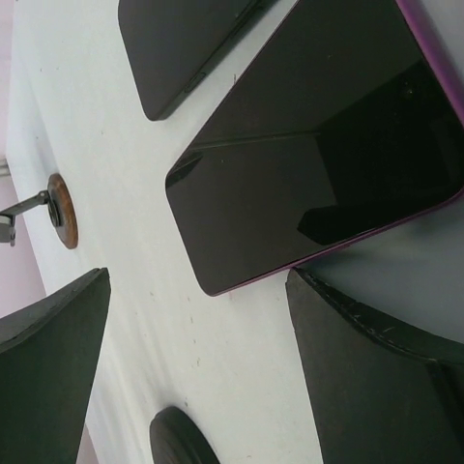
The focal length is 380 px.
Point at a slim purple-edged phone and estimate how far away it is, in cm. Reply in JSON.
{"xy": [348, 132], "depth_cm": 10.4}
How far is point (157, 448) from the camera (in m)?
0.310
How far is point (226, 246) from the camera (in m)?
0.172
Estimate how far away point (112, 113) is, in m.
0.265
